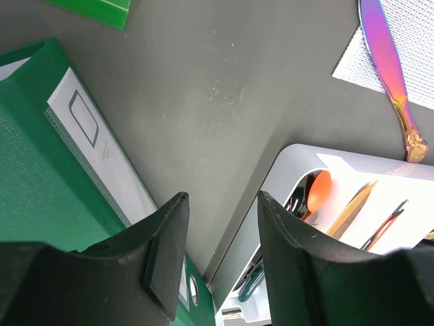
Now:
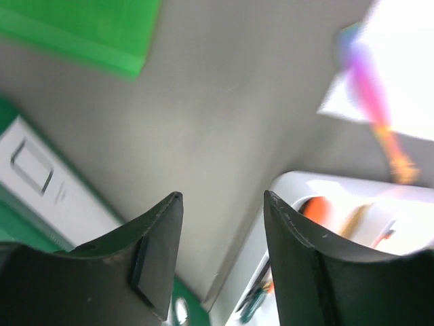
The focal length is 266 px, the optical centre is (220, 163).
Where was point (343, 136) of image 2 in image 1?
[355, 106]
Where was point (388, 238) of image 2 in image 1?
[395, 218]
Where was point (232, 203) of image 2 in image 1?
[233, 176]
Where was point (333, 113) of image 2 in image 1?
[349, 78]
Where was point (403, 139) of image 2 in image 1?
[418, 113]
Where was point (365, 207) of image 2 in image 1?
[372, 186]
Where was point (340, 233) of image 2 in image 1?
[345, 212]
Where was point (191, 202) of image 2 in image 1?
[189, 174]
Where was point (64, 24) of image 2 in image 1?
out of view
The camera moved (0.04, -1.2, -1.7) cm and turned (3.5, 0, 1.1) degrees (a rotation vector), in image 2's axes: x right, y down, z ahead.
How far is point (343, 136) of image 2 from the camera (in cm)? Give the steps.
Same point in image 1: (355, 106)
Lens distortion: small
Corrected for the turn = (355, 106) rotated by (-3.5, 0, -1.1) degrees = (353, 120)
Disparity in y = 120 − 136 = -16 px
Pixels from centre = 120 − 163 = -43 px
Depth = (focal length × move down − pixels from centre × move ahead) ÷ disparity = (266 × (-1.2) − (-43) × (-1.7)) ÷ (-16) = (-319.2 − 73.1) ÷ (-16) = -392.3 ÷ (-16) = 24.5 cm
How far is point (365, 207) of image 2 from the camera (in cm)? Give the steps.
Same point in image 1: (372, 186)
Lens distortion: small
Corrected for the turn = (372, 186) rotated by (-3.5, 0, -1.1) degrees = (374, 200)
Disparity in x = 374 − 365 = 9 px, too small to triangulate
Depth by eye ≈ 32.0 cm
